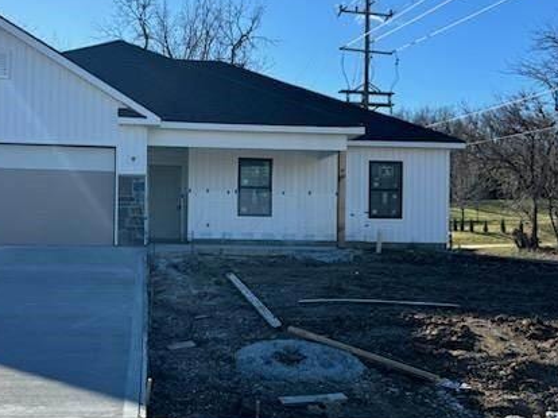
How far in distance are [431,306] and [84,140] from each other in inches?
374

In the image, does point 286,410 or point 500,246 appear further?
point 500,246

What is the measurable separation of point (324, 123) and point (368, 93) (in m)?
17.6

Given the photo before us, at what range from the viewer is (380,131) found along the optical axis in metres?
20.9

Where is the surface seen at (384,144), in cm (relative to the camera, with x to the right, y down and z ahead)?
(290, -176, 2038)

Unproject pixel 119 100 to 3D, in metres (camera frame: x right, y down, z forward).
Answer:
(-3.70, -2.52, 16.65)

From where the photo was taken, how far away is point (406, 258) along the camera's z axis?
17015 mm

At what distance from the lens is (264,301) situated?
1042 centimetres

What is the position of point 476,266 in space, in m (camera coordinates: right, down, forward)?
(4.28, 1.25, 16.20)

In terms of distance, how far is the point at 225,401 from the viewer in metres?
6.15

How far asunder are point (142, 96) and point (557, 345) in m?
13.6

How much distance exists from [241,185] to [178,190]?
2.09 m

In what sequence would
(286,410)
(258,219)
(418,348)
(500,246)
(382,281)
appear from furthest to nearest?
(500,246) > (258,219) > (382,281) > (418,348) > (286,410)

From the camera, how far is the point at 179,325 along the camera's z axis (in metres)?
8.90

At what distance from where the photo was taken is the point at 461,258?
58.4 feet

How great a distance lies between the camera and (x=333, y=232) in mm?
20088

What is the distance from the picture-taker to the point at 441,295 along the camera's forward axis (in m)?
11.5

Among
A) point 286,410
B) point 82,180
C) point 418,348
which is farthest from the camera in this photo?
point 82,180

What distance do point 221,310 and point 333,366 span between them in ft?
10.2

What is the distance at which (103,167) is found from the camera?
16813mm

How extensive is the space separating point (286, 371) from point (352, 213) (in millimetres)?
13866

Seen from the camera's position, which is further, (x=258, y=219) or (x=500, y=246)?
(x=500, y=246)
